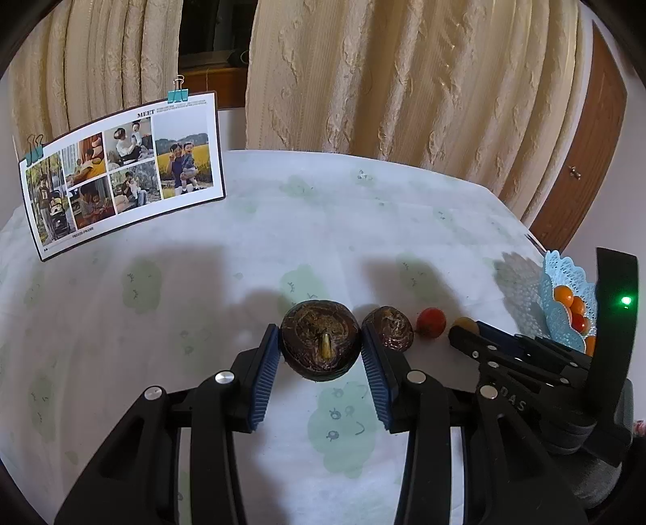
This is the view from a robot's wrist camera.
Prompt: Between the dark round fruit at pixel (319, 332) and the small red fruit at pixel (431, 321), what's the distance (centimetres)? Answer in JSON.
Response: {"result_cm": 12.1}

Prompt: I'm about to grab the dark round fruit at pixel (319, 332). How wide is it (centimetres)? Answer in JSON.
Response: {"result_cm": 3.7}

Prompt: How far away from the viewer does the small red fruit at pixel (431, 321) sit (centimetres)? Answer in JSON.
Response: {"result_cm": 18.3}

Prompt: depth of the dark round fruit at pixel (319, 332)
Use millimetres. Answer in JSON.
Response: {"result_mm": 104}

